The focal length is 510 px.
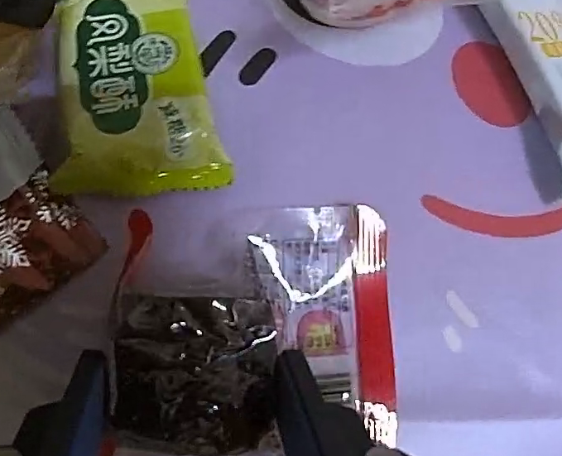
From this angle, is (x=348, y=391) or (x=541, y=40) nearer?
(x=348, y=391)

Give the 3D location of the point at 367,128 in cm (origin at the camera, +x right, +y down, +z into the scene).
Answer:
(2.6, -2.9, 14.9)

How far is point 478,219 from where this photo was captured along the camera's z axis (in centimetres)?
14.7

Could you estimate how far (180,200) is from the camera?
5.39 inches

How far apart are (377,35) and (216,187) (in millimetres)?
75

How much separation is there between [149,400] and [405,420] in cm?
7.1

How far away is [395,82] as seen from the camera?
0.154 m

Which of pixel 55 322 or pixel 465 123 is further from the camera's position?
pixel 465 123

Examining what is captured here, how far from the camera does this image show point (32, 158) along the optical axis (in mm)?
126

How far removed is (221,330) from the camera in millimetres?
113

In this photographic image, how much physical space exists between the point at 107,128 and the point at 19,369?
0.070 m

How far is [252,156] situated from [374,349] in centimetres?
6.2

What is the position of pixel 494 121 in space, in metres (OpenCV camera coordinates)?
(0.072, -0.035, 0.156)

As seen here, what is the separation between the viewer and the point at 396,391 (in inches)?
5.23

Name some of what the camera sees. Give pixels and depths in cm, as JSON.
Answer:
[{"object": "red strip", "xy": [375, 324], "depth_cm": 12.7}, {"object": "green pack", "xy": [131, 84], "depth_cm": 12.5}]

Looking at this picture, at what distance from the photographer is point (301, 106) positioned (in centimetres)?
14.8

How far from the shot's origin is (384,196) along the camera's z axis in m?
0.145
